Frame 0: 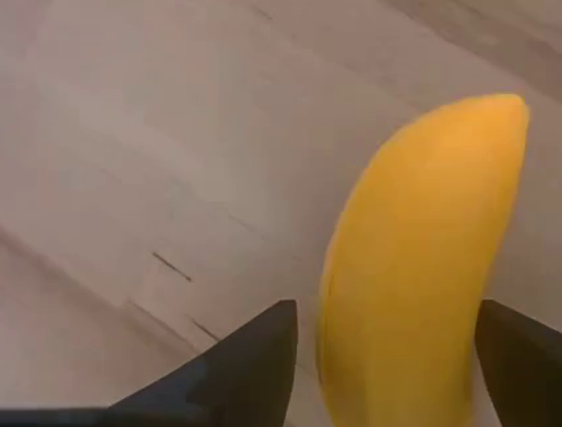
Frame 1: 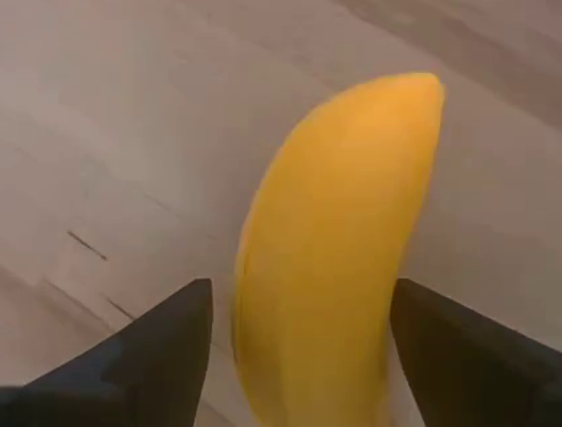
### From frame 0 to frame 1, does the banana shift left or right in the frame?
left

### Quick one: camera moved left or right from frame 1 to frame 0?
left

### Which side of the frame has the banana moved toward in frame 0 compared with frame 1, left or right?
right

